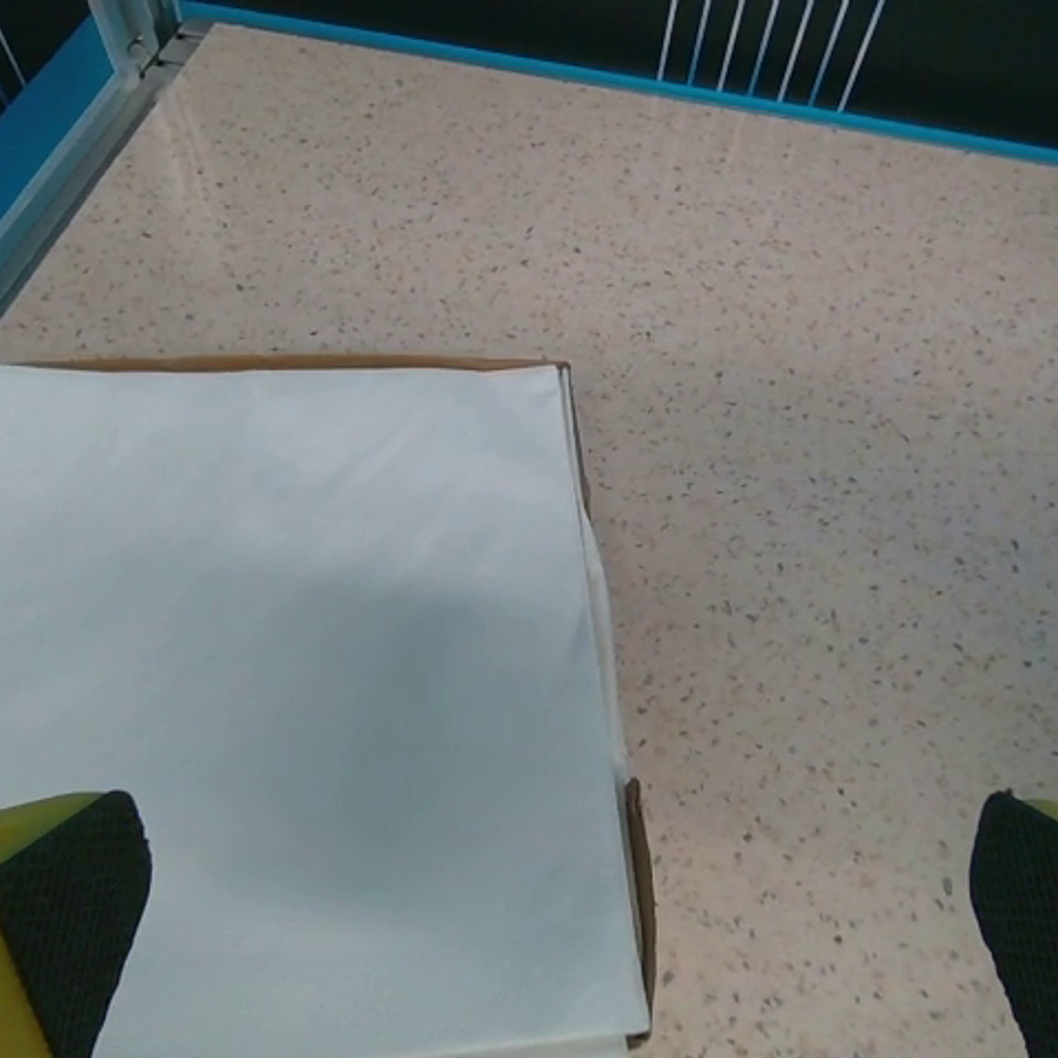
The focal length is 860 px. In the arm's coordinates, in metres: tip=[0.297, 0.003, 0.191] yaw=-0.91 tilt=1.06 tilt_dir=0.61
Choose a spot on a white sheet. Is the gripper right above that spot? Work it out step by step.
White sheet: at (274, 605)
Spot straight below the gripper: (504, 970)
Error right in the image ≈ -0.068 m
Error up in the image ≈ 0.090 m
Image right, in the arm's axes = (cos(yaw), sin(yaw)) = (cos(-0.91), sin(-0.91)) = (0.614, -0.790)
Image up, in the arm's axes = (-sin(yaw), cos(yaw)) = (0.790, 0.614)
Move = error right × image right + error up × image up = -0.068 × (0.614, -0.790) + 0.090 × (0.790, 0.614) = (0.029, 0.109) m
New position = tip + move = (0.297, 0.003) + (0.029, 0.109) = (0.326, 0.112) m
Distance to move = √(0.029² + 0.109²) = 0.113 m
Lined up (within 0.02 m)? 0.113 ≥ 0.02, so no
